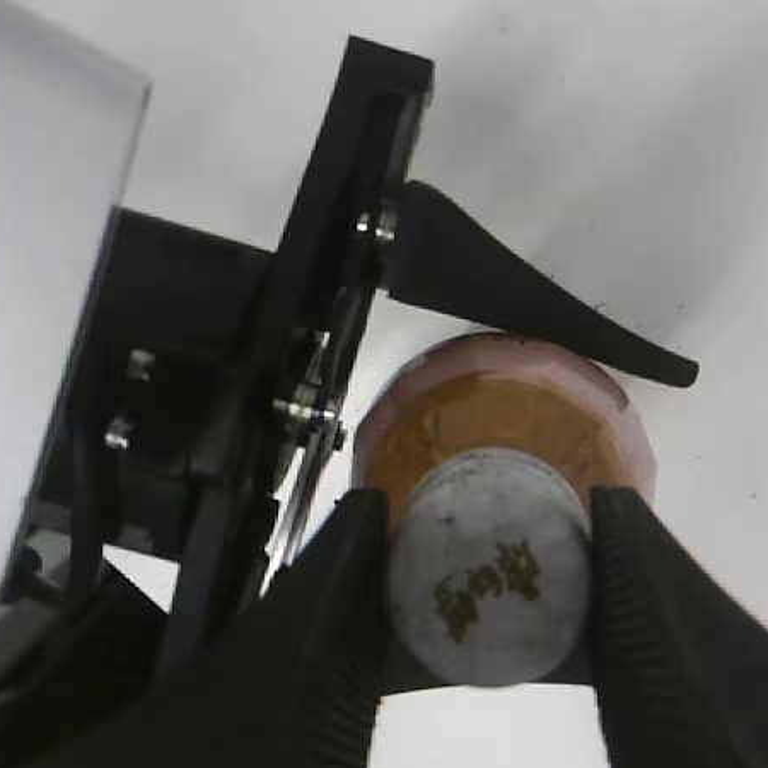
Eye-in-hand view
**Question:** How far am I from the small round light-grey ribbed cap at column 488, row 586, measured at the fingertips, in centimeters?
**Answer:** 1.2 centimeters.

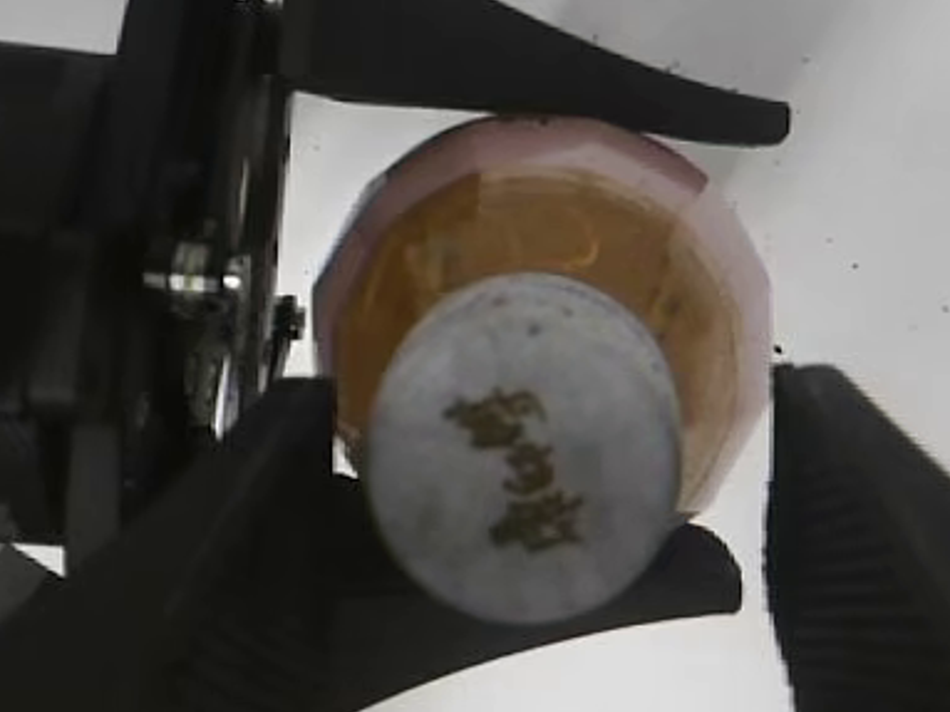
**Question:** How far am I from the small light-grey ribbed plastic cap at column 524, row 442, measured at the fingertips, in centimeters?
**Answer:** 1.6 centimeters.

